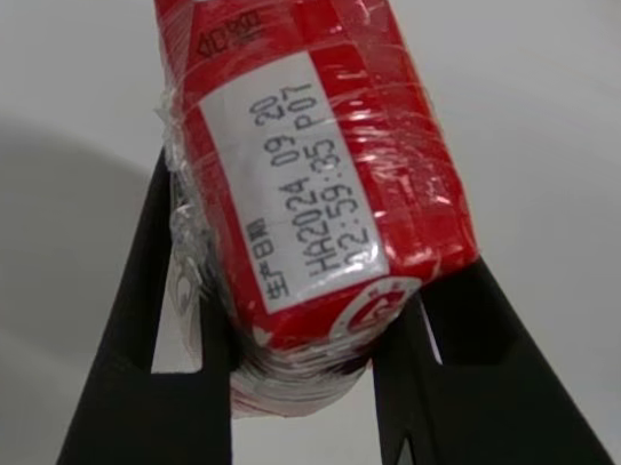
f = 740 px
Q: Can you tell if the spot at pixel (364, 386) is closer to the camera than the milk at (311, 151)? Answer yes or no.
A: No
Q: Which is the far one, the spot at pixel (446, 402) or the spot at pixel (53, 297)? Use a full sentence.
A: Between the spot at pixel (446, 402) and the spot at pixel (53, 297), the more distant from the lens is the spot at pixel (53, 297).
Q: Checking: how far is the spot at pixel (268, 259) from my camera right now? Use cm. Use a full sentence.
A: The camera sees the spot at pixel (268, 259) at a depth of 8.1 cm.
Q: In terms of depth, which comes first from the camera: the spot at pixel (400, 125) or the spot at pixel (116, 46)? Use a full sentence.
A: Weighing the spot at pixel (400, 125) against the spot at pixel (116, 46) for camera distance, the nearer is the spot at pixel (400, 125).
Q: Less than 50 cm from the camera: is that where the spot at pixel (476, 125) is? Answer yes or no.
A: Yes
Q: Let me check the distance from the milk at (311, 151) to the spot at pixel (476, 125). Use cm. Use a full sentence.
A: The milk at (311, 151) and the spot at pixel (476, 125) sit about 15.9 cm from each other.
